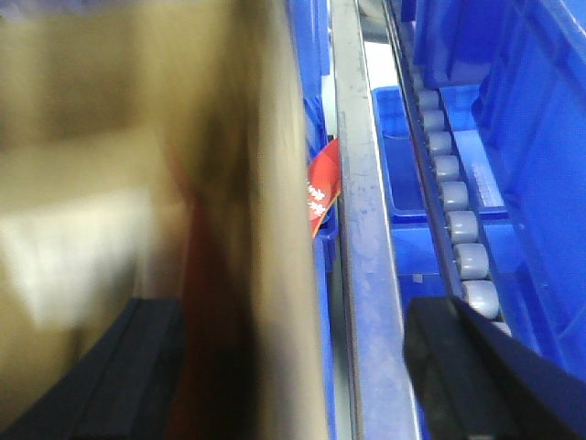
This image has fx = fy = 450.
**Question:** What's the length of the vector from the roller track at [458, 203] to the metal rail at [362, 230]?
A. 4.1 inches B. 5.9 inches C. 8.5 inches D. 12.1 inches
**Answer:** A

**Question:** What's the length of the vector from the spot at pixel [479, 48] to the spot at pixel [446, 39]?
A. 0.8 inches B. 1.4 inches C. 2.2 inches
**Answer:** B

**Question:** What's the length of the vector from the spot at pixel [369, 259] to the spot at pixel [356, 92]?
A. 7.8 inches B. 4.8 inches
**Answer:** A

**Question:** What's the length of the vector from the spot at pixel [341, 25] to the spot at pixel [183, 85]?
A. 46.2 inches B. 11.2 inches C. 22.7 inches D. 5.5 inches
**Answer:** B

**Question:** Guess how far the spot at pixel [479, 48] is from the lens.
A. 10.7 inches B. 18.5 inches C. 3.6 inches D. 6.2 inches
**Answer:** B

**Question:** What is the depth value of the roller track at [458, 203]?
A. 15.9 inches B. 8.5 inches C. 29.5 inches D. 4.6 inches
**Answer:** A

**Question:** How far into the scene is the metal rail at [362, 230], counting from the camera?
A. 8.2 inches B. 14.1 inches
**Answer:** B

